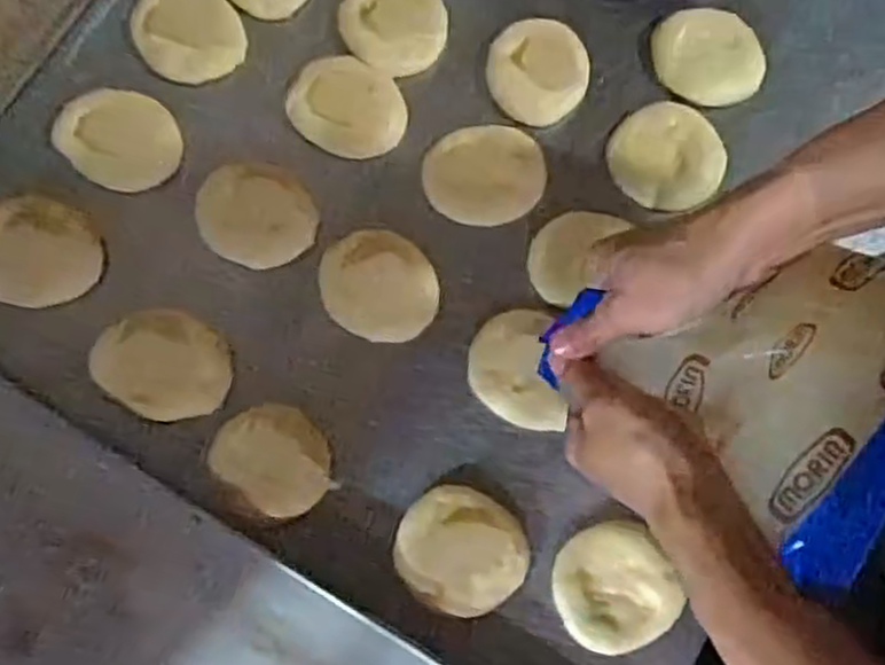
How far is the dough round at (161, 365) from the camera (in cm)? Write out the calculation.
Endpoints: (87, 364), (233, 364)
Physical size ~ 9.0 cm
Size in pixels = 233 - 87 = 146 px
Focal length ~ 860 px
Distance from the camera = focal length * physical size / size in pixels = 860 * 9.0 / 146 = 53.0 cm
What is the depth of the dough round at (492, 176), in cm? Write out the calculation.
Endpoints: (420, 174), (547, 174)
Physical size ~ 8.3 cm
Size in pixels = 547 - 420 = 127 px
Distance from the camera = focal length * physical size / size in pixels = 860 * 8.3 / 127 = 56.2 cm
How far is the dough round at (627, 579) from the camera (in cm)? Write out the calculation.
Endpoints: (585, 528), (644, 646)
Physical size ~ 7.8 cm
Size in pixels = sqrt((644 - 585)**2 + (646 - 528)**2) = 132 px
Distance from the camera = focal length * physical size / size in pixels = 860 * 7.8 / 132 = 50.8 cm
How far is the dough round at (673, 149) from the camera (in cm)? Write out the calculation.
Endpoints: (605, 156), (727, 156)
Physical size ~ 8.1 cm
Size in pixels = 727 - 605 = 122 px
Distance from the camera = focal length * physical size / size in pixels = 860 * 8.1 / 122 = 57.1 cm
